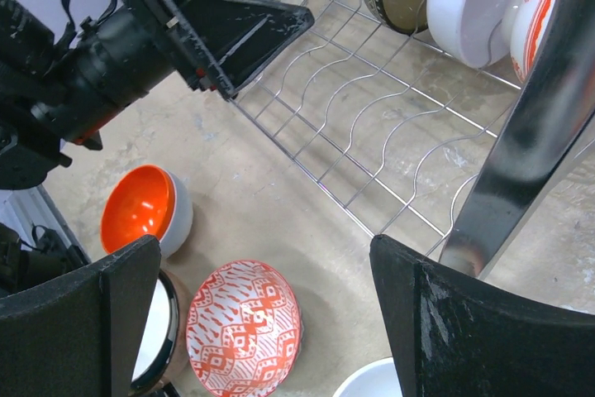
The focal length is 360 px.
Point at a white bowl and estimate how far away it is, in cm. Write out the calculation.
Location: (178, 231)
Edges: (174, 251), (180, 180)
Size in pixels = sqrt((180 - 174)^2 + (251 - 180)^2) = 71 px
True size ≈ 8.1 cm
Distance from the camera = focal length * true size / size in pixels = 360 * 8.1 / 71 = 41.1 cm
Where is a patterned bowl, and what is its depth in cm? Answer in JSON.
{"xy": [243, 322], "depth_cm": 35.6}
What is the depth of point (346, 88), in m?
0.406
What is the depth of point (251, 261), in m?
0.322
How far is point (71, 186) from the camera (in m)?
0.621
